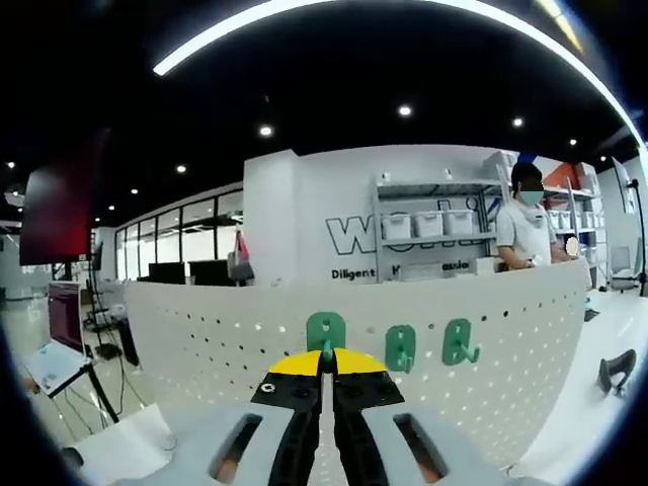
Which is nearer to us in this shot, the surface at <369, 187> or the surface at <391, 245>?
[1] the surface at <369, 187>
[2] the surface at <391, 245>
[2] the surface at <391, 245>
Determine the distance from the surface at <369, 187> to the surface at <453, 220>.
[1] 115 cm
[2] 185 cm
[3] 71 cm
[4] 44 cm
[1] 115 cm
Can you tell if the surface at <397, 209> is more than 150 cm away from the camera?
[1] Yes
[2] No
[1] Yes
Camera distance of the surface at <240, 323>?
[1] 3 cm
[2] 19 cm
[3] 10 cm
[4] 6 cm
[2] 19 cm
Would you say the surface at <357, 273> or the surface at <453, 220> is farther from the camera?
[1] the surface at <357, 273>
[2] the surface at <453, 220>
[1] the surface at <357, 273>
